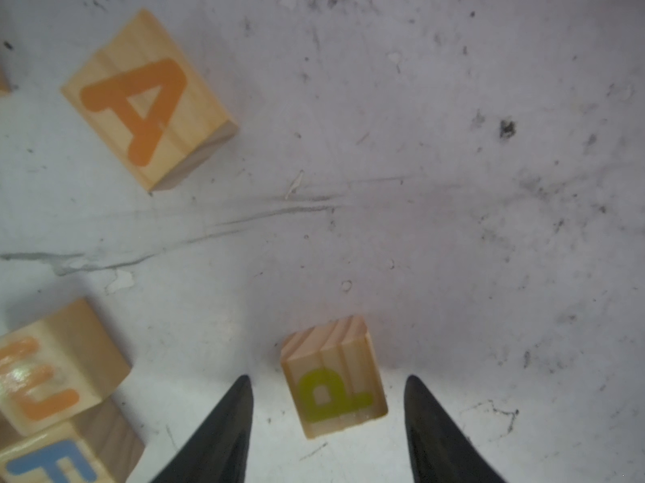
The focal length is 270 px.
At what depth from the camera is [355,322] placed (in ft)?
0.32

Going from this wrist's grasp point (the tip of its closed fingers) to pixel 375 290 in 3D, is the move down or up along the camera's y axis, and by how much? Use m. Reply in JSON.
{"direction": "up", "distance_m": 0.033}

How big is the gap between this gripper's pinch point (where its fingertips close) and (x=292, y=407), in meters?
0.02

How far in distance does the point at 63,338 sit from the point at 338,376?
0.281 feet

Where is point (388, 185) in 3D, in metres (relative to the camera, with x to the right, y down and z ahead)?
(0.022, -0.018, 0.091)

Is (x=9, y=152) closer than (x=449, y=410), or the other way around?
(x=9, y=152)

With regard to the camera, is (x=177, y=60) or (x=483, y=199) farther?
(x=483, y=199)

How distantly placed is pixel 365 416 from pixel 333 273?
0.05m

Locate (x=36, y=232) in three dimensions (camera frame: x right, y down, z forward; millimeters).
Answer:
(-92, -3, 90)

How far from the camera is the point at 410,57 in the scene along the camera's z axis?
8.3 centimetres

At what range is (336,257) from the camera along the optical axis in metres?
0.10

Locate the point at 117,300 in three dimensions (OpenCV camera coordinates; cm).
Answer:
(-7.0, 1.9, 9.6)

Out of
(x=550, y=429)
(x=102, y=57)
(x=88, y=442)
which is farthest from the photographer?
(x=550, y=429)

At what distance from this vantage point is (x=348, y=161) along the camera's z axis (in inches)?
3.48

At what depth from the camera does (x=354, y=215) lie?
9.2 centimetres

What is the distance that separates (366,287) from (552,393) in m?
0.09

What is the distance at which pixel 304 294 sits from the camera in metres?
0.10

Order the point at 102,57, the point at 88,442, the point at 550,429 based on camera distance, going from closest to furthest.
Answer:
the point at 102,57
the point at 88,442
the point at 550,429

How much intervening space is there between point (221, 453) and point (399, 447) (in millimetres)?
77

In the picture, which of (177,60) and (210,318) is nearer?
(177,60)

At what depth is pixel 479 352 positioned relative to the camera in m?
0.10

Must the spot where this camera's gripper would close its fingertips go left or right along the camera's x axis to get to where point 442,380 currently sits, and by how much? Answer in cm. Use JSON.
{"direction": "right", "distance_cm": 4.5}

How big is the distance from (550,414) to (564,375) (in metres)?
0.02

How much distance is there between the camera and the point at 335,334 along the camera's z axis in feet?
0.30

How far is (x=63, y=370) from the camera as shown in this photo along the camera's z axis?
86 mm

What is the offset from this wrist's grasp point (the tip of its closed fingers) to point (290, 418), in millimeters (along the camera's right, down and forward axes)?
(-16, 16, 12)

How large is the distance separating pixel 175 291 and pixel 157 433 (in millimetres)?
56
